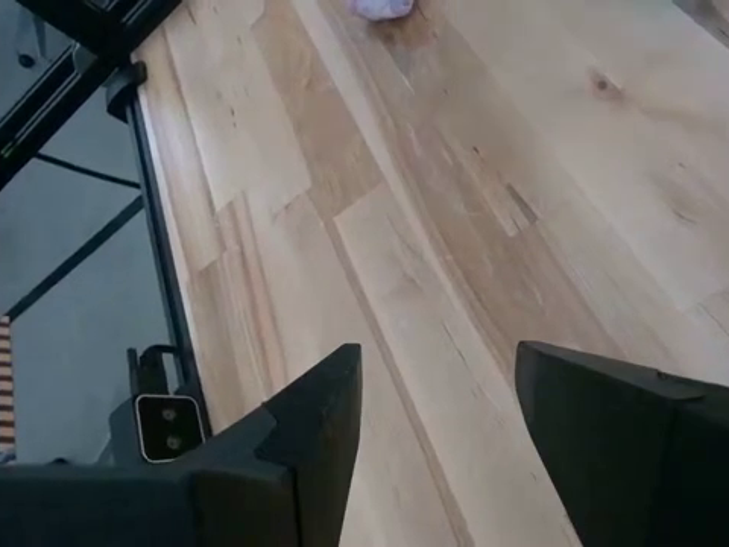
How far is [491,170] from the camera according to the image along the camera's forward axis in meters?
0.273

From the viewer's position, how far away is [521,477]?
22.1 cm

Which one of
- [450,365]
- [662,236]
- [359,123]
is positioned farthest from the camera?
[359,123]

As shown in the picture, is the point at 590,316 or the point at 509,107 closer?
the point at 590,316

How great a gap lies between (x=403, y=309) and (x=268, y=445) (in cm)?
22.0

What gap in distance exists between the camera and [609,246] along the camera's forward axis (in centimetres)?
22.8

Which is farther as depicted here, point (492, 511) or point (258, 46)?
point (258, 46)

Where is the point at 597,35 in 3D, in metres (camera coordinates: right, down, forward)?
(0.128, -0.131, 0.262)

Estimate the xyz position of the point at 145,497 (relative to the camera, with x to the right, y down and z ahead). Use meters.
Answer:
(-0.016, 0.016, 0.036)

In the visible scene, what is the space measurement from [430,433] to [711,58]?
0.757 feet

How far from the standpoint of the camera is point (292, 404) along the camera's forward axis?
7.4 cm

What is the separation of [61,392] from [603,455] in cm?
208.0

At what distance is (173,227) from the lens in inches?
16.27

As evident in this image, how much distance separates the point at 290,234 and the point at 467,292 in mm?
137

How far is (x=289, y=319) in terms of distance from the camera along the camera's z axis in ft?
1.050

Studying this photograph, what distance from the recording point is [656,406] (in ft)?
0.209

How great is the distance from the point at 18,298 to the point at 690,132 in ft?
8.223

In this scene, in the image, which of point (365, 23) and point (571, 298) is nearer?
point (571, 298)

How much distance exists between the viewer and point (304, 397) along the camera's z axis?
0.077 meters

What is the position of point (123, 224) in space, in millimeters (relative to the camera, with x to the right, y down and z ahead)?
(-896, -184, 1876)

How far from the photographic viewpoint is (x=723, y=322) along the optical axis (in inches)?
7.70

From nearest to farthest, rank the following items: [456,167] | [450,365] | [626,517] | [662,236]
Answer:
[626,517] < [662,236] < [450,365] < [456,167]

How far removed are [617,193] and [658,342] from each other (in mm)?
75
